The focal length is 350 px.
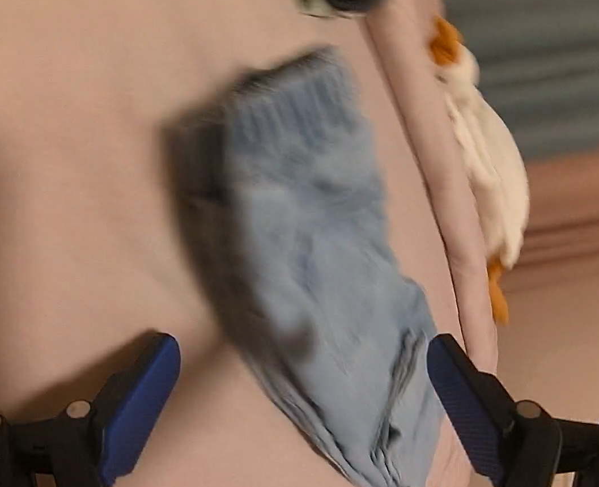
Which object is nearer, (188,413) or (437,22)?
(188,413)

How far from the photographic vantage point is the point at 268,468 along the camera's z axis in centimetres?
14.1

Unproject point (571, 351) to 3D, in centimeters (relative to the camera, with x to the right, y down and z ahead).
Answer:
(128.1, 51.2, 121.2)

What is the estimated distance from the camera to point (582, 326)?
1255 mm

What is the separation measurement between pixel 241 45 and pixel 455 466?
806 millimetres

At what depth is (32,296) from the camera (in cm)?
7.3

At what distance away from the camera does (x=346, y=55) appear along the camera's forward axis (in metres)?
0.330

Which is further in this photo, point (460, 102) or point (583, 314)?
point (583, 314)

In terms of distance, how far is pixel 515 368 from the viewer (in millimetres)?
1340

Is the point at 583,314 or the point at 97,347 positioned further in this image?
the point at 583,314

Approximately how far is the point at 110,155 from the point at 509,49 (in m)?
1.425

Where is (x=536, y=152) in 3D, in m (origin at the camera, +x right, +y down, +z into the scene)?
(1.022, -0.394, 1.215)

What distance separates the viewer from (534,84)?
103.6 cm

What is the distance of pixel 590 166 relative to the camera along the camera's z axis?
3.710ft

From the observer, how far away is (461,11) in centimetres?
97.4

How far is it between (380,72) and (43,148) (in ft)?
1.560

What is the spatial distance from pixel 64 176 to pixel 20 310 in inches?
1.63
